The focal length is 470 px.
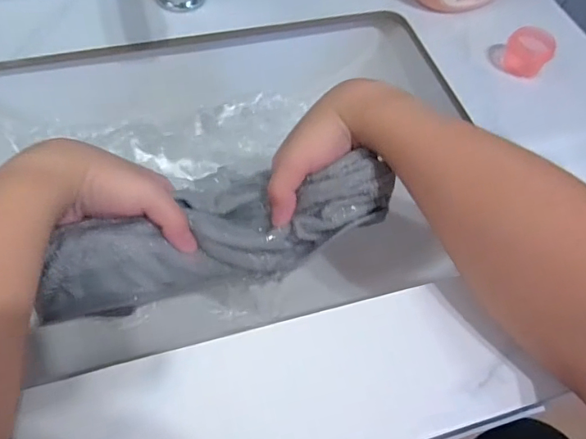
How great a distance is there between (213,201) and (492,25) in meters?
0.34

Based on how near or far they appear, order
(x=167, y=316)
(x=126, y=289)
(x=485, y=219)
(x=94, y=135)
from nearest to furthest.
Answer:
(x=485, y=219) → (x=126, y=289) → (x=167, y=316) → (x=94, y=135)

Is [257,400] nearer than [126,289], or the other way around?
[257,400]

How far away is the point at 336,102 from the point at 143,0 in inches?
10.01

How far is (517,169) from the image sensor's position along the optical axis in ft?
0.90

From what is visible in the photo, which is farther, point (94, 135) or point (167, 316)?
point (94, 135)

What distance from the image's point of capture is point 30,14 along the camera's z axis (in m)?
0.47

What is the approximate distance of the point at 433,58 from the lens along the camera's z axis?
1.518ft

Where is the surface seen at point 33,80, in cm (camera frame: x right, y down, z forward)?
(-26.0, -13.9, 47.3)

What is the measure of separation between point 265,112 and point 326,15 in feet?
0.41

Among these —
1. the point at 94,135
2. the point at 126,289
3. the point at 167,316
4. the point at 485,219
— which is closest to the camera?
the point at 485,219

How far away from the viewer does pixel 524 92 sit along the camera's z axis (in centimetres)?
44.9

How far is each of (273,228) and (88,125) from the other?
26.8 centimetres

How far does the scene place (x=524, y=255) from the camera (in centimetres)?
27.2

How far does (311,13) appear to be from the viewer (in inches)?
20.55

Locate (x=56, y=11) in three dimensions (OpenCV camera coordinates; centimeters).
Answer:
(-23.7, -20.9, 47.6)

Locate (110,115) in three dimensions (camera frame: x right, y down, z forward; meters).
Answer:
(-0.202, -0.115, 0.523)

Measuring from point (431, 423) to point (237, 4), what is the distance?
0.44 meters

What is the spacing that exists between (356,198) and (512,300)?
0.13m

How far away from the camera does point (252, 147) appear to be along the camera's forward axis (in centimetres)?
52.6

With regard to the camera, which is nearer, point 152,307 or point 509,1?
point 152,307

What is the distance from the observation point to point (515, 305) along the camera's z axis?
0.28 meters

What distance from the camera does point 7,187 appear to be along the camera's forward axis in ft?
0.98
